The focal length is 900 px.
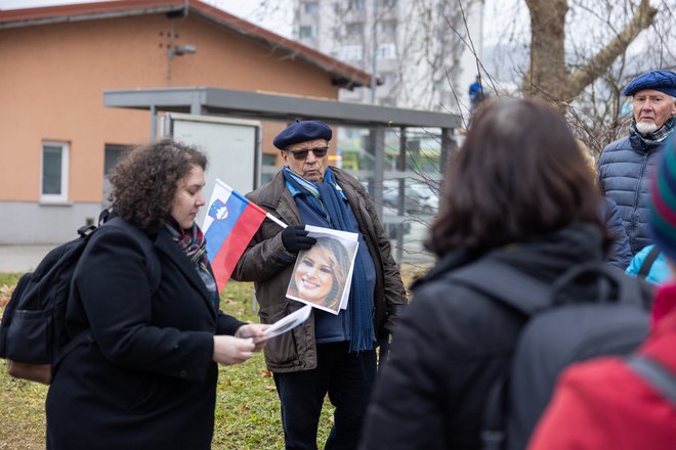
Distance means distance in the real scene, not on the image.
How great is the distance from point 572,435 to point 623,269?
2641 millimetres

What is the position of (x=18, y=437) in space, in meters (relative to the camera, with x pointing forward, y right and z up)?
(6.21, -2.20, -1.46)

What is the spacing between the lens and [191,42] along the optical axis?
72.6 ft

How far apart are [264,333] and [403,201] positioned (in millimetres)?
10383

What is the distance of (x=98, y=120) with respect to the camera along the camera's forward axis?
68.1 ft

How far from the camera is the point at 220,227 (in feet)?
15.8

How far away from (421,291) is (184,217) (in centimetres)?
166

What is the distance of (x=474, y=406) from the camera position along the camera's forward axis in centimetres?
179

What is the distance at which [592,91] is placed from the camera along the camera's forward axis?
9391 millimetres

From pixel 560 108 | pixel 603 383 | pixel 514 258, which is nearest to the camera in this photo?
pixel 603 383

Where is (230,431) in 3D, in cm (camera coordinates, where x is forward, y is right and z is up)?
(636, -76, -146)

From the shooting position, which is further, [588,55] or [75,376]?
[588,55]

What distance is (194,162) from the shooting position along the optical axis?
132 inches

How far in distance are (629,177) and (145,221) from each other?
248cm

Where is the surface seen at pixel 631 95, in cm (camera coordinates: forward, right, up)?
(475, 155, 68)

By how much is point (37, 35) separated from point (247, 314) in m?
11.5

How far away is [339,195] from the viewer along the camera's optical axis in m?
4.76

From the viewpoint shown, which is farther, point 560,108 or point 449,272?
point 560,108

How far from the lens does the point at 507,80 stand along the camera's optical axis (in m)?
10.4

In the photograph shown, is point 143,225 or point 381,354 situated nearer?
point 143,225

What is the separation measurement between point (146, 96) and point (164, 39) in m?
9.64

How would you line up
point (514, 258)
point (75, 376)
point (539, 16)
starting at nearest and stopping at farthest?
point (514, 258)
point (75, 376)
point (539, 16)

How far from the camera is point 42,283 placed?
3.20m
